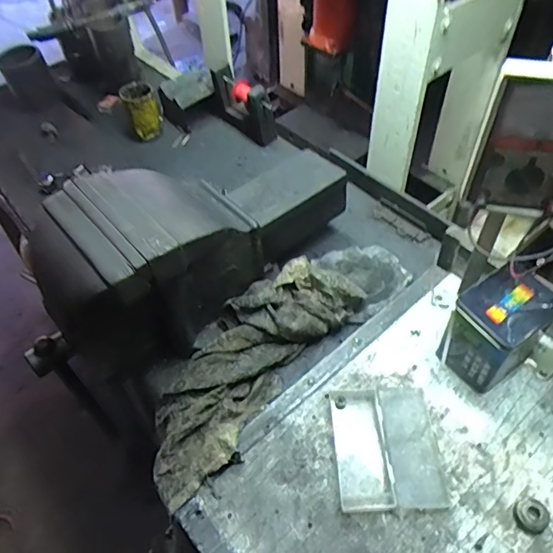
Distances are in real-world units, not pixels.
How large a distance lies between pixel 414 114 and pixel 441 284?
378 mm

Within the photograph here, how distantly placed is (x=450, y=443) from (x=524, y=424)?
11.2 centimetres

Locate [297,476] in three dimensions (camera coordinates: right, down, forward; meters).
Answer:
(0.028, 0.267, 0.646)

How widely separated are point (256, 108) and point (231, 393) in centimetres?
64.5

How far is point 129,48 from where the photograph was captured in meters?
1.209

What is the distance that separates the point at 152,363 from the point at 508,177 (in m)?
0.575

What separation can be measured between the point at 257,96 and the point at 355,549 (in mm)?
868

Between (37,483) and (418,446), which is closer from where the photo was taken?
(418,446)

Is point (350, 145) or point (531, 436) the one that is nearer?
point (531, 436)

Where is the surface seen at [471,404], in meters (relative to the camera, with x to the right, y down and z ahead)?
(0.283, 0.185, 0.701)

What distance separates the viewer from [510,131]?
528 millimetres

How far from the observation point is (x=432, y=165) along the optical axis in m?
1.440

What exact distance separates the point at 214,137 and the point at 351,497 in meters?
0.854

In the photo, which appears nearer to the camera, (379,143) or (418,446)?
(418,446)

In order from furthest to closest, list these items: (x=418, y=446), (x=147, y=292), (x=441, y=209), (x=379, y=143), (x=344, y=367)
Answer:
(x=441, y=209)
(x=379, y=143)
(x=344, y=367)
(x=418, y=446)
(x=147, y=292)

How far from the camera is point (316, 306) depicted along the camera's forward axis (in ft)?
2.538

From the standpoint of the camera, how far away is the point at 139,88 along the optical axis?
1.101m

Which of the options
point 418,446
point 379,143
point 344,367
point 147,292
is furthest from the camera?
point 379,143

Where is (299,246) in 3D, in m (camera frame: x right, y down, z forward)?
(0.043, -0.056, 0.911)

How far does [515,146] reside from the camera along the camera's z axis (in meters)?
0.544

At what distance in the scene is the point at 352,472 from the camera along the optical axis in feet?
2.113

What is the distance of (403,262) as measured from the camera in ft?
2.979

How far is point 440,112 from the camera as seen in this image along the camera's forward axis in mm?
1290
